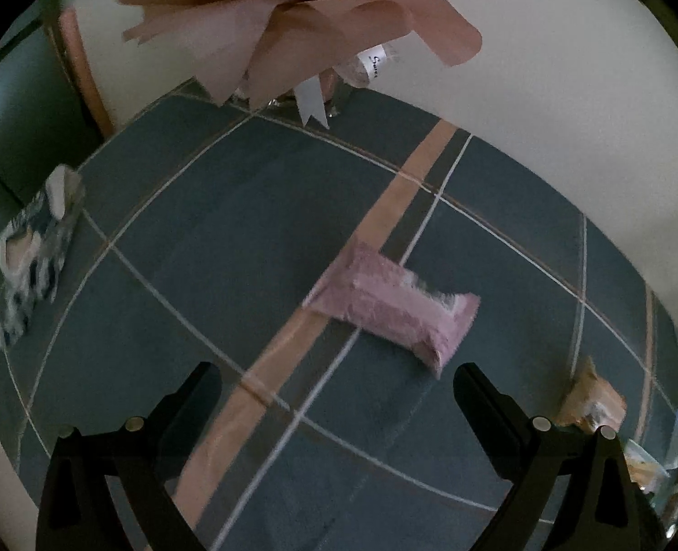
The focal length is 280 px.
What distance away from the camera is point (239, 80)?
187mm

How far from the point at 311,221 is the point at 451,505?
25.1 centimetres

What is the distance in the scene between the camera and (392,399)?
0.172m

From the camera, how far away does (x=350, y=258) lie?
0.625 ft

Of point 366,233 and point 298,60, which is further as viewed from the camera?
point 366,233

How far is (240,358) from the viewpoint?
176 mm

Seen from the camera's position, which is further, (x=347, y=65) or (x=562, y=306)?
(x=562, y=306)

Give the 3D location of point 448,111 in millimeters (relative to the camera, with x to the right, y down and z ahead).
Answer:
(147, -222, 308)

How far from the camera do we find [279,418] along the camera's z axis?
0.162 meters

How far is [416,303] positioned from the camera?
0.165 m

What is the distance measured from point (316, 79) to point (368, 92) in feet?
0.508

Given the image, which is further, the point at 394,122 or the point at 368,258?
the point at 394,122

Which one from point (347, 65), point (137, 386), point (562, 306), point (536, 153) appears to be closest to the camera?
point (137, 386)

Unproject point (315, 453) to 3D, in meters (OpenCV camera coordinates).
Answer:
(-0.015, 0.115, 0.153)

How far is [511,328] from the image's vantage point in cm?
20.0

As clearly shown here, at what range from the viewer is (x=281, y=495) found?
138mm

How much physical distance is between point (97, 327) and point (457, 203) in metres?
0.355

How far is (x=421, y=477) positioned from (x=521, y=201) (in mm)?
299

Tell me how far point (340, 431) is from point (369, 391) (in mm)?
34

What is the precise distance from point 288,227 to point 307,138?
122mm

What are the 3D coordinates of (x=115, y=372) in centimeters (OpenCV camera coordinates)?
(-17.8, 7.5, 15.8)

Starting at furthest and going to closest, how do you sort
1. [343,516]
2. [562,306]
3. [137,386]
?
1. [562,306]
2. [137,386]
3. [343,516]

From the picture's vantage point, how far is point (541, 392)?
17.7cm
